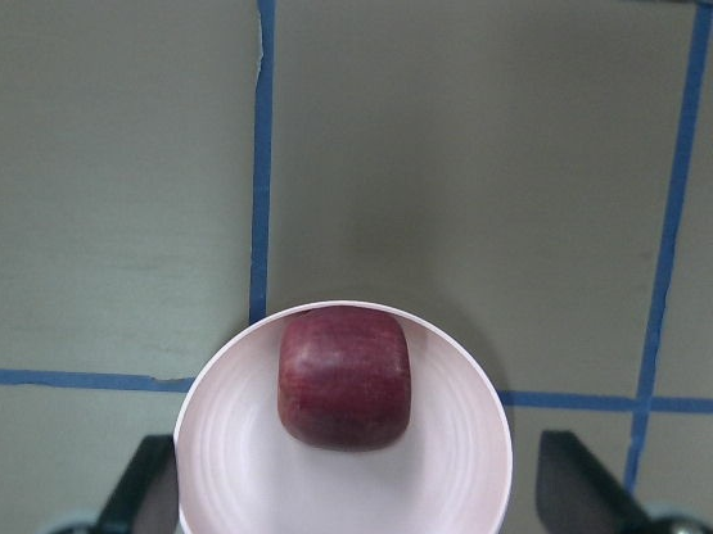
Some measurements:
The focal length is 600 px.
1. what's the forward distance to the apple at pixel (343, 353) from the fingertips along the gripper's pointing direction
It's 13.2cm.
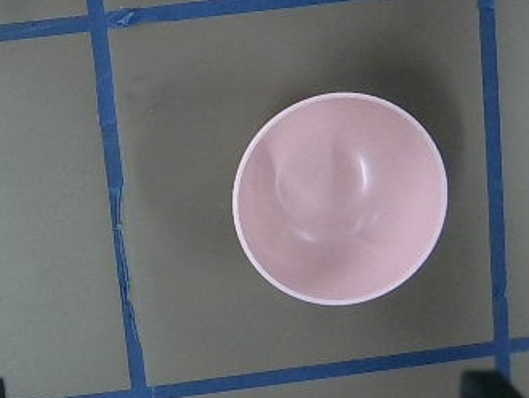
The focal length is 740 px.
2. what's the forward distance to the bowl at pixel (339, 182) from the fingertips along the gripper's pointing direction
It's 30.0cm.
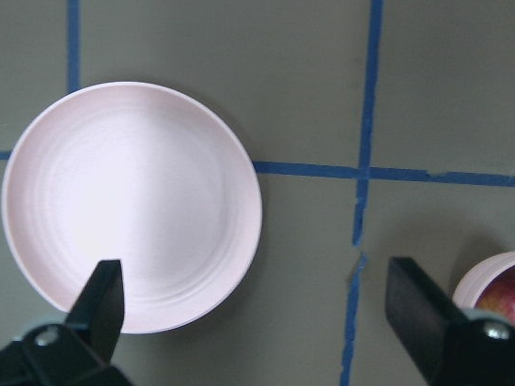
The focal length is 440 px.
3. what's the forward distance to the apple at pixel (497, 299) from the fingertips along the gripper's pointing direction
It's 16.8cm.
